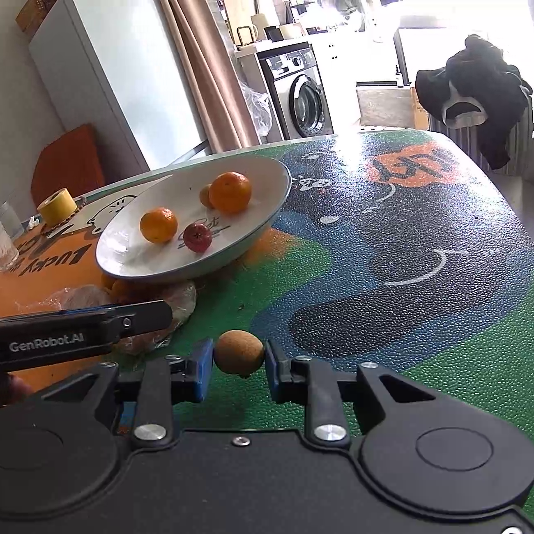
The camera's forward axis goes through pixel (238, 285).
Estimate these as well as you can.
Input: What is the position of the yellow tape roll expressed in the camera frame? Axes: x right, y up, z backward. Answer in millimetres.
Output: -370, 136, -541
